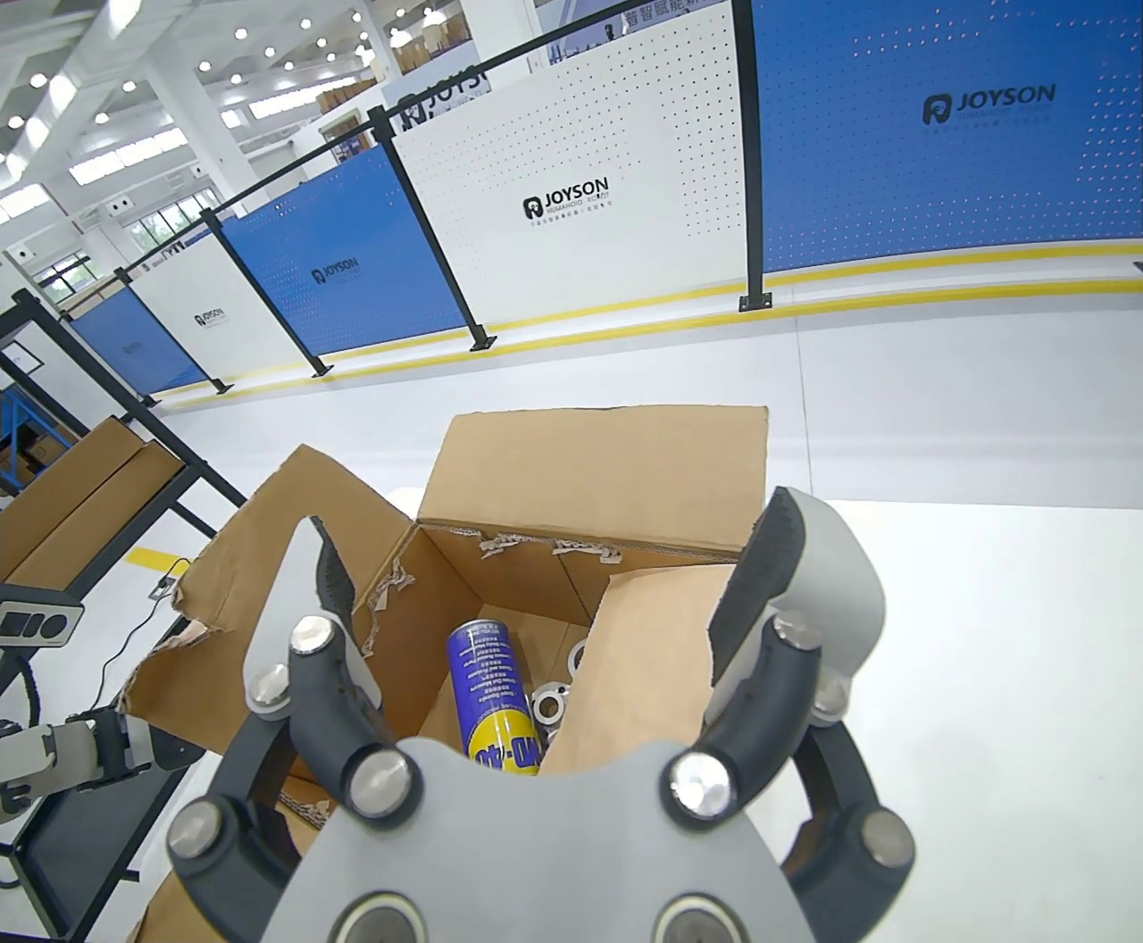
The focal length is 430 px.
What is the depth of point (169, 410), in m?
3.389
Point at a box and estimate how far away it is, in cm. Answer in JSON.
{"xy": [101, 453], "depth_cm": 62.5}
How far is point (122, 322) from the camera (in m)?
2.789
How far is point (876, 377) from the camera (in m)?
1.421
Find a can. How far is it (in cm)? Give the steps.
Location: (497, 731)
Opposite edges: (457, 710), (523, 692)
Apparent span = √((523 − 457)² + (710 − 692)²) = 68 px
True span ≈ 6.1 cm
Depth = focal length × true span ÷ apparent span = 430 × 6.1 ÷ 68 = 38.6 cm
